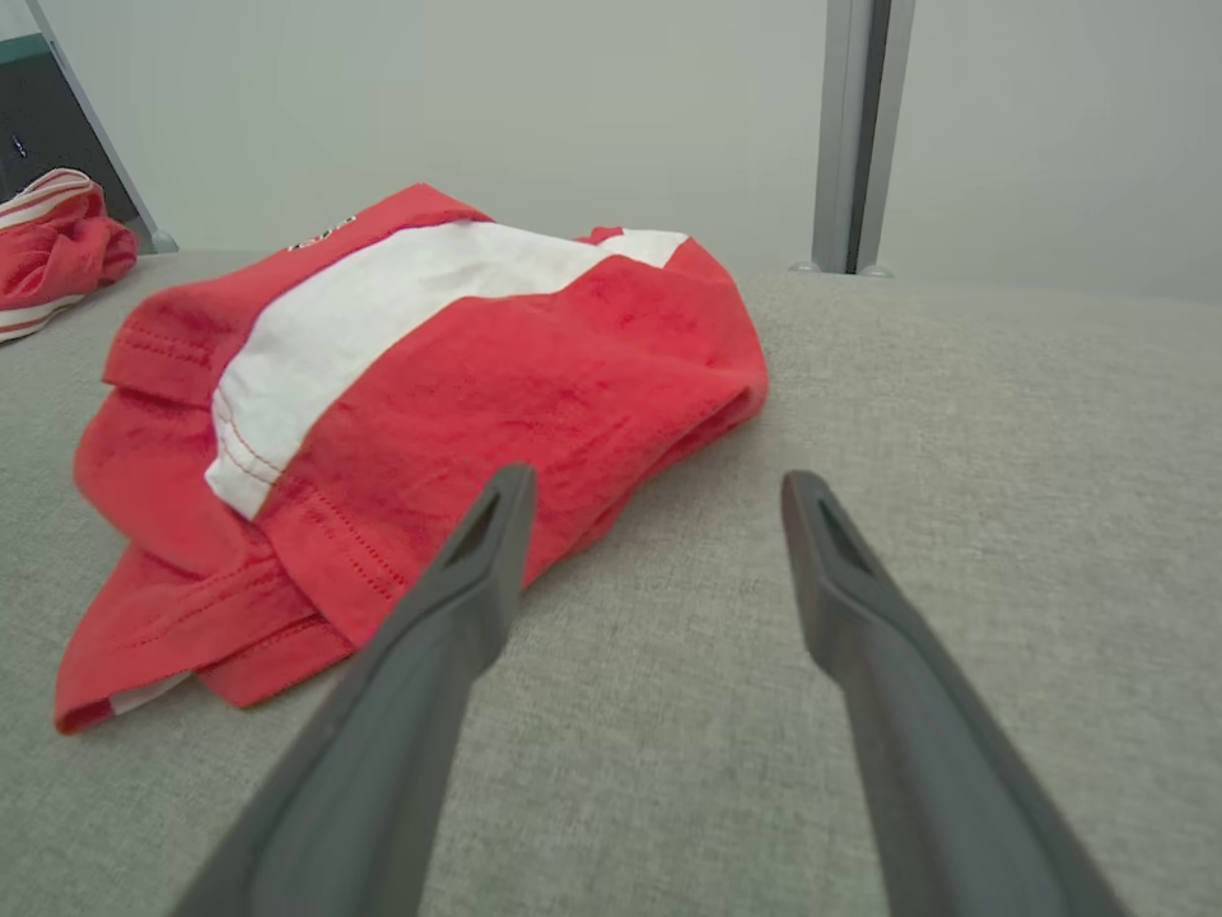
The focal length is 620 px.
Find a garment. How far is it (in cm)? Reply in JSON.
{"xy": [443, 345], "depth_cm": 16.4}
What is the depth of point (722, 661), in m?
0.15
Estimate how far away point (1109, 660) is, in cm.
14.8
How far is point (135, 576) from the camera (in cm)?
17.3
